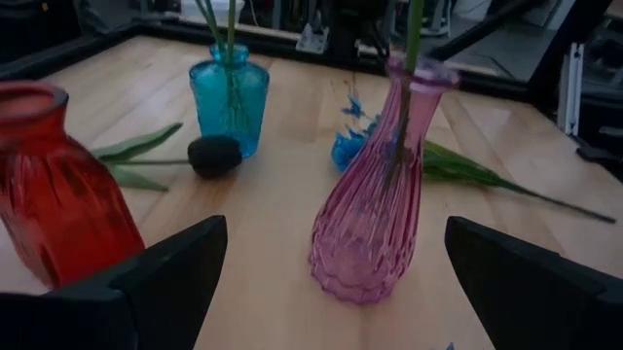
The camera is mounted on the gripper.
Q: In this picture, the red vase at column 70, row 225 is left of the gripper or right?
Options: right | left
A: left
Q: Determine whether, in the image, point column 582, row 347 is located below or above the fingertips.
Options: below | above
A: below
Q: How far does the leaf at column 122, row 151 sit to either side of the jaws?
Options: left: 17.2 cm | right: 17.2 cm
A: left: 17.2 cm
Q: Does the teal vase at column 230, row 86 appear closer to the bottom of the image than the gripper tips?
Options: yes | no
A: no
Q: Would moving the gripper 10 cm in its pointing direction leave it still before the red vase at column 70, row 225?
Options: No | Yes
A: No
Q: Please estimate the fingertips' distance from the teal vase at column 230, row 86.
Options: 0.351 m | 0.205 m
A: 0.205 m
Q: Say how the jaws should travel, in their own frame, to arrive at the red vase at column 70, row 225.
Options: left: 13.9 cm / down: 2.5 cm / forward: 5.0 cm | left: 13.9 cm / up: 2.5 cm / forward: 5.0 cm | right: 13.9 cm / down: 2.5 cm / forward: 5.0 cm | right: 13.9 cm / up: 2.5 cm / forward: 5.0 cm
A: left: 13.9 cm / down: 2.5 cm / forward: 5.0 cm
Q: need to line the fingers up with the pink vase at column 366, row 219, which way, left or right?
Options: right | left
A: right
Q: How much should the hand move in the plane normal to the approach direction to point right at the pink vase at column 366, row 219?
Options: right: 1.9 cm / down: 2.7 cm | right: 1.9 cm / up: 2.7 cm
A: right: 1.9 cm / down: 2.7 cm
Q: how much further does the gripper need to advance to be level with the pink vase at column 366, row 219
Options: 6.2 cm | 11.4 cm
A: 6.2 cm
